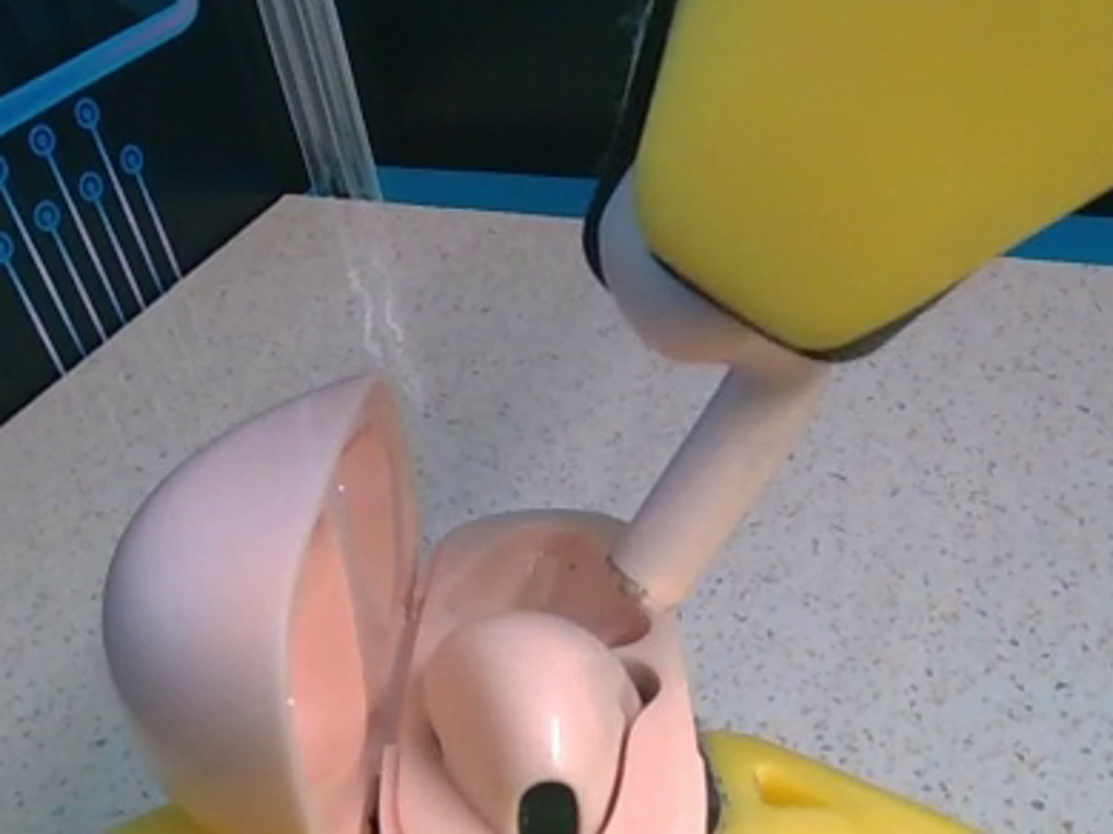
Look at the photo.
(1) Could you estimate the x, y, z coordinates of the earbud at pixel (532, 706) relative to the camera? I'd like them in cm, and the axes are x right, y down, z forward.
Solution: 0.0, 1.8, 6.4
